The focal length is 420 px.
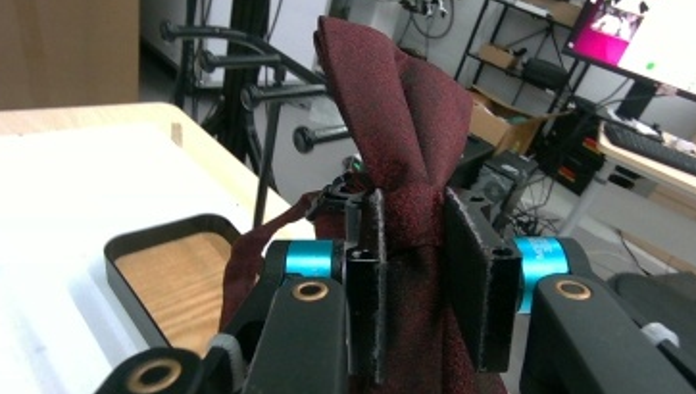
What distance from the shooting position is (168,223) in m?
0.355

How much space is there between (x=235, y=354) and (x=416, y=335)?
4.3 centimetres

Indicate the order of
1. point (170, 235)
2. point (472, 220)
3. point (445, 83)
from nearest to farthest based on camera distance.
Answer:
1. point (472, 220)
2. point (445, 83)
3. point (170, 235)

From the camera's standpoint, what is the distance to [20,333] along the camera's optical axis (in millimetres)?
277

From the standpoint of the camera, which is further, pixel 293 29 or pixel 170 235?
pixel 293 29

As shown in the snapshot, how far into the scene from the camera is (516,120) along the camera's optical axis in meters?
2.379

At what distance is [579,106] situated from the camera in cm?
248.1

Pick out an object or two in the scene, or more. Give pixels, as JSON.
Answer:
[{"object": "dark red tie", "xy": [397, 123]}]

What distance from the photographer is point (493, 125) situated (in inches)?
94.41

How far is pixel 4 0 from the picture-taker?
149.4 centimetres

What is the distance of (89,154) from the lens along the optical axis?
1.502ft

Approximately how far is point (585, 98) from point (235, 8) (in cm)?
220.6

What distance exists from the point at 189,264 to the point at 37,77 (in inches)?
69.58

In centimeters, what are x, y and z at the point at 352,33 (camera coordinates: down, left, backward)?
(-4.4, -0.2, -11.5)

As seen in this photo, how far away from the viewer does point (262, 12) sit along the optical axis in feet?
4.161

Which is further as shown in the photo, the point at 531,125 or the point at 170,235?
the point at 531,125

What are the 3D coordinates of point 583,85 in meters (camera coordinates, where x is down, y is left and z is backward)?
(-0.743, -1.569, -2.707)

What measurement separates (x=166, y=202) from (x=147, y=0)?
7.296 ft
